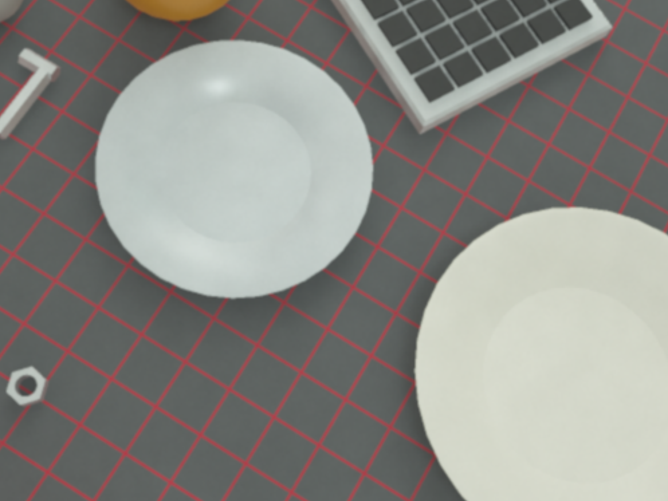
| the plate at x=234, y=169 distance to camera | 471 mm |
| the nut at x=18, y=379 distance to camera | 426 mm |
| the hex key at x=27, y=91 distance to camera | 465 mm |
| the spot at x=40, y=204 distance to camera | 458 mm |
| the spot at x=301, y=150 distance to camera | 478 mm |
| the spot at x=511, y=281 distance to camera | 465 mm |
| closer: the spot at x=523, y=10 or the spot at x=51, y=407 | the spot at x=51, y=407 |
